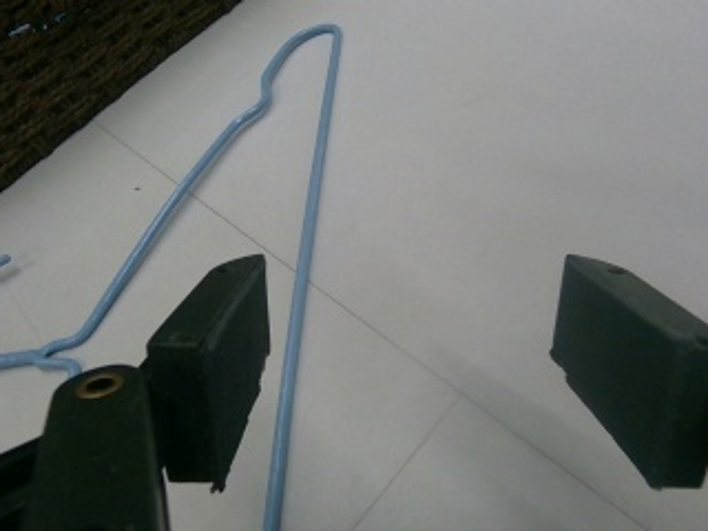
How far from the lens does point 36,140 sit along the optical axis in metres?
0.288

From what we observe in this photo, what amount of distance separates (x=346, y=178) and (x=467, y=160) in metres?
0.053

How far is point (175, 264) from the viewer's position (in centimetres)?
21.4

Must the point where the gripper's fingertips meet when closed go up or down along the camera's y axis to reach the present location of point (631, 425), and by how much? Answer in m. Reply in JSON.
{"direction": "down", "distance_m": 0.020}

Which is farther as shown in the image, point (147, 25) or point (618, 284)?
point (147, 25)

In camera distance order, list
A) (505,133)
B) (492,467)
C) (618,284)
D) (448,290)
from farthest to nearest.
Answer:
(505,133) → (448,290) → (492,467) → (618,284)

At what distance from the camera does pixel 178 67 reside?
0.309 meters

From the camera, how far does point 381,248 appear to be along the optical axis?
18.5cm

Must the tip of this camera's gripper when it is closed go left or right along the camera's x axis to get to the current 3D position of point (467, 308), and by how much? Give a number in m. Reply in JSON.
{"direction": "right", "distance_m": 0.026}

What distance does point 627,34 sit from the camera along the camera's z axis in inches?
8.27

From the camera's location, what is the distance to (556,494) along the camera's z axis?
0.124 metres

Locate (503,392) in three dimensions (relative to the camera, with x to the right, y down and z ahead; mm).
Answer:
(45, 38, 143)

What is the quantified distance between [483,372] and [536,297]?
3.1 cm

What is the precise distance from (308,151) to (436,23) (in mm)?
105

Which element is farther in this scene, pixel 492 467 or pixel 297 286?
pixel 297 286

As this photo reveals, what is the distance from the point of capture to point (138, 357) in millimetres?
191

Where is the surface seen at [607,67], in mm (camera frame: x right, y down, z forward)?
(109, -85, 202)

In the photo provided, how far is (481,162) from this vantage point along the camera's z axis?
0.637 ft

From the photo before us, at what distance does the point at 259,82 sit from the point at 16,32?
12.9 centimetres

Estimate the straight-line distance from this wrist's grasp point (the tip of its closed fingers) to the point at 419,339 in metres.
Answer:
0.052

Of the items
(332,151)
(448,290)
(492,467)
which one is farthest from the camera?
(332,151)

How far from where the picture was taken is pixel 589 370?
0.088m

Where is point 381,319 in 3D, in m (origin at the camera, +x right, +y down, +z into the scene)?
(0.010, 0.019, 0.168)

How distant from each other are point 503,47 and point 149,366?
22.3 cm

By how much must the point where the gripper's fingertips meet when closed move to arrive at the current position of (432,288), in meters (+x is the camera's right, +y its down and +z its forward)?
(0.015, 0.002, 0.057)

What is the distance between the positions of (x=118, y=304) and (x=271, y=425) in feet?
0.319

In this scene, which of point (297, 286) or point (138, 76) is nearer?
point (297, 286)
